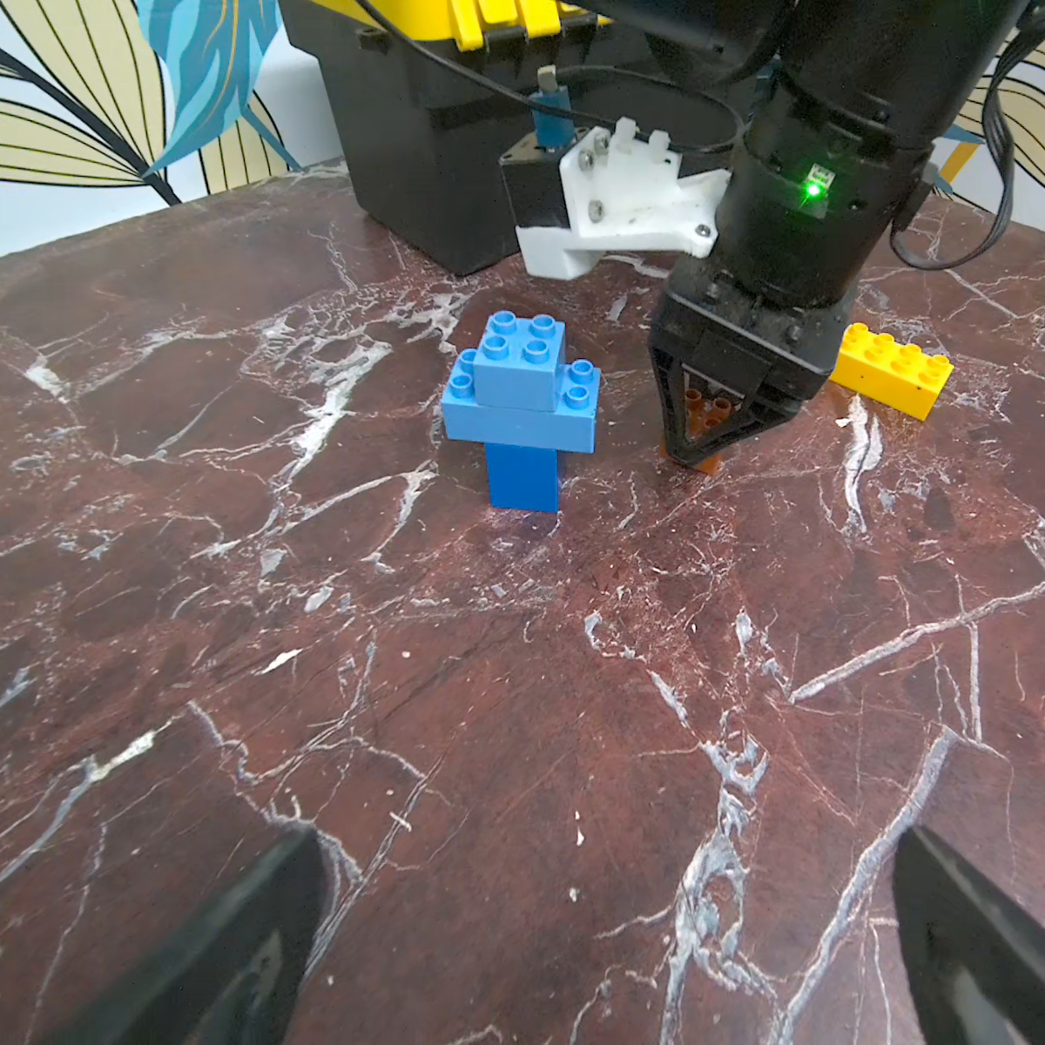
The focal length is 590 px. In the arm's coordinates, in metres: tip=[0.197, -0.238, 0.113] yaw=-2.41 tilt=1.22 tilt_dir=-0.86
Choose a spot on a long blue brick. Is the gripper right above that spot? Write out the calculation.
Long blue brick: at (548, 429)
Going straight down, the gripper lands at: (580, 961)
Offset right in the image ≈ -0.019 m
Offset up in the image ≈ 0.161 m
Image right, in the arm's axes = (cos(yaw), sin(yaw)) = (cos(-2.41), sin(-2.41)) = (-0.744, -0.668)
Image up, in the arm's axes = (-sin(yaw), cos(yaw)) = (0.668, -0.744)
Move = offset right × image right + offset up × image up = -0.019 × (-0.744, -0.668) + 0.161 × (0.668, -0.744) = (0.122, -0.107) m
New position = tip + move = (0.197, -0.238) + (0.122, -0.107) = (0.319, -0.345) m
Length of the move = √(0.122² + (-0.107)²) = 0.162 m
Lined up (within 0.02 m)? 0.162 ≥ 0.02, so no
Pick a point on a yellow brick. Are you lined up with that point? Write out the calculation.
Yellow brick: at (885, 367)
Going straight down, the gripper lands at: (580, 961)
Offset right in the image ≈ 0.167 m
Offset up in the image ≈ 0.260 m
Image right, in the arm's axes = (cos(yaw), sin(yaw)) = (cos(-2.41), sin(-2.41)) = (-0.744, -0.668)
Image up, in the arm's axes = (-sin(yaw), cos(yaw)) = (0.668, -0.744)
Move = offset right × image right + offset up × image up = 0.167 × (-0.744, -0.668) + 0.260 × (0.668, -0.744) = (0.049, -0.305) m
New position = tip + move = (0.197, -0.238) + (0.049, -0.305) = (0.246, -0.543) m
Length of the move = √(0.049² + (-0.305)²) = 0.309 m
Lined up (within 0.02 m)? 0.309 ≥ 0.02, so no
